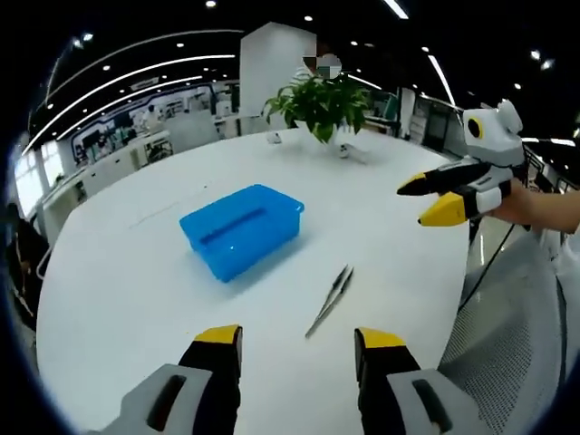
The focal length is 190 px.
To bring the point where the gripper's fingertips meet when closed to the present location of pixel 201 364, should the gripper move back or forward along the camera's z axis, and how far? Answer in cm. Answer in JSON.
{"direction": "back", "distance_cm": 5.5}

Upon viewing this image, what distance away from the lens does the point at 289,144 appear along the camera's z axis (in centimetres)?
79.4

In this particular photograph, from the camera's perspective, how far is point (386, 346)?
0.078 m

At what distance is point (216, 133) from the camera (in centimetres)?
143.5

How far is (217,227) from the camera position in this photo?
0.308 meters

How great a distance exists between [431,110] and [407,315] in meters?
4.653

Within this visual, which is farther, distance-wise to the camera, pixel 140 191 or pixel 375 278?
pixel 140 191

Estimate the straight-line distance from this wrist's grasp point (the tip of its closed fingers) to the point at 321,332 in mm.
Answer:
96

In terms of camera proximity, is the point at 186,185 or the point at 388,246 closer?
the point at 388,246

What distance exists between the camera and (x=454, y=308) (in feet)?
0.664

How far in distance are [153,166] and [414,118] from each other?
4.484 metres

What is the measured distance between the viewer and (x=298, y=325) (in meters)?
0.200

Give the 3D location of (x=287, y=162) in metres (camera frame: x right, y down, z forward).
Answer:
(-0.040, -0.232, 0.597)

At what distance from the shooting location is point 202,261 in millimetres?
264

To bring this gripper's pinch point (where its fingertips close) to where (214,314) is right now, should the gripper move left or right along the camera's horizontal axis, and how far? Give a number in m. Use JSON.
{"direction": "left", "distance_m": 0.108}

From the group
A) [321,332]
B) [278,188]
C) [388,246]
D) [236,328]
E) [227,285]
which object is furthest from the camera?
[278,188]

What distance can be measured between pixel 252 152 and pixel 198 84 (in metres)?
4.995

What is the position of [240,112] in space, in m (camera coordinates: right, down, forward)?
(-1.013, -2.063, 2.685)

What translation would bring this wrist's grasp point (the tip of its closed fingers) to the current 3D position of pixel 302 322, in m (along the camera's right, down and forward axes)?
(-0.001, 0.043, 0.088)

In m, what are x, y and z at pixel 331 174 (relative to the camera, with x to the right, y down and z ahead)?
(0.091, -0.171, 0.533)

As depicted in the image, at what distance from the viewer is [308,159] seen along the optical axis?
634 millimetres

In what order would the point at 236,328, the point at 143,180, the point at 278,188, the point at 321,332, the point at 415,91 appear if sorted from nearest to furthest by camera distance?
the point at 236,328
the point at 321,332
the point at 278,188
the point at 143,180
the point at 415,91

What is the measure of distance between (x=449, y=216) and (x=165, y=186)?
0.660 metres

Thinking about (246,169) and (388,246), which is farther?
(246,169)

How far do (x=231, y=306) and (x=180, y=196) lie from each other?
360mm

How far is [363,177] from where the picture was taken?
0.539 m

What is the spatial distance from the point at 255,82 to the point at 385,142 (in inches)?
100.21
